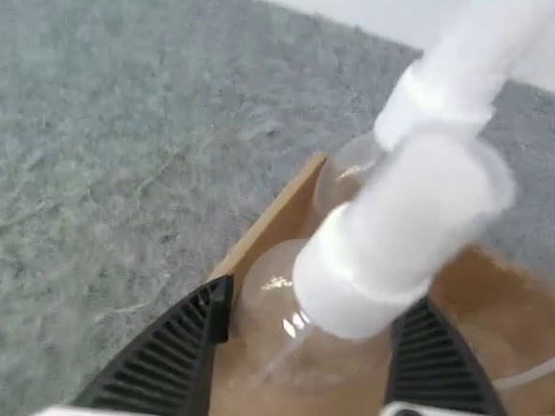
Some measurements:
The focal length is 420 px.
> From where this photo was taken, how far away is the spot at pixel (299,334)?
10.8 centimeters
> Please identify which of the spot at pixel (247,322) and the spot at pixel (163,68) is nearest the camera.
the spot at pixel (247,322)
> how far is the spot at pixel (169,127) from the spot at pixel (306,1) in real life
14.2 centimeters
